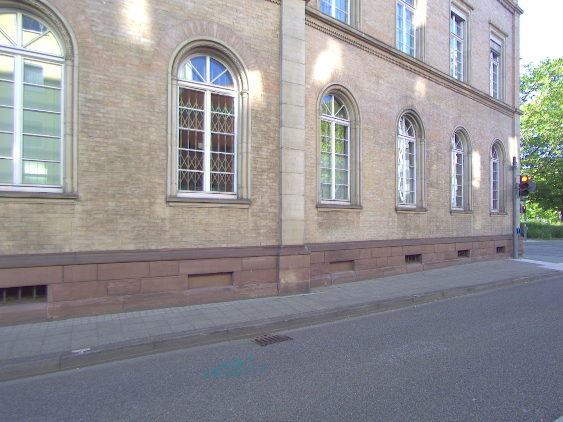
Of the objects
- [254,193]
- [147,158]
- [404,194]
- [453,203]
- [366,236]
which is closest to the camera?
[147,158]

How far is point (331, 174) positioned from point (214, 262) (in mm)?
3816

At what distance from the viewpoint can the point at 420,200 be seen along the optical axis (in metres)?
10.5

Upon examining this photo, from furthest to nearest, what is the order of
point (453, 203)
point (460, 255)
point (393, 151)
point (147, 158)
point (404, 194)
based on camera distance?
1. point (453, 203)
2. point (460, 255)
3. point (404, 194)
4. point (393, 151)
5. point (147, 158)

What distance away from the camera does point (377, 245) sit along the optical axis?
909 centimetres

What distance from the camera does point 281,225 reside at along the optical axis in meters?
6.88

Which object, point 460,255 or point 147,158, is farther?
point 460,255

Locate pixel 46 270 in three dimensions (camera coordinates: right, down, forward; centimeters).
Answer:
(-344, 85, 508)

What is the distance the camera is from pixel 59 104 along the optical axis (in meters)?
5.38

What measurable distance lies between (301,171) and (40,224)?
456 centimetres

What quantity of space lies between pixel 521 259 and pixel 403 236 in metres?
6.43

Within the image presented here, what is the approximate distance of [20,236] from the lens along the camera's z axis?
5008 millimetres

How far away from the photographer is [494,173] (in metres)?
14.3

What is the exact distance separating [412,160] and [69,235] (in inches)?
364

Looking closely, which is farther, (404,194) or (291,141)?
(404,194)

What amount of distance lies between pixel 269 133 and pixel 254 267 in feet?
8.37

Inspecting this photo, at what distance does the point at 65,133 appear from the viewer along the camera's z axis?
526 centimetres

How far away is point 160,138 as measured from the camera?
592 centimetres

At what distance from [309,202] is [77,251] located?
456cm

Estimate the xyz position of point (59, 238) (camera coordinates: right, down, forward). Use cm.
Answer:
(-334, 40, 522)

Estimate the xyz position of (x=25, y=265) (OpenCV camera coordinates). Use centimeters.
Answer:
(-365, 75, 496)

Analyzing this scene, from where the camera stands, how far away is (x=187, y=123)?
6.61m

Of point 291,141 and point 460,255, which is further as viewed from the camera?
point 460,255
